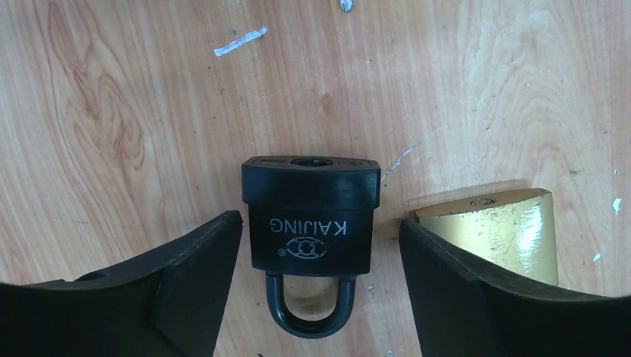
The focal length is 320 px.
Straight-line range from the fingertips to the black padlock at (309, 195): 28 mm.
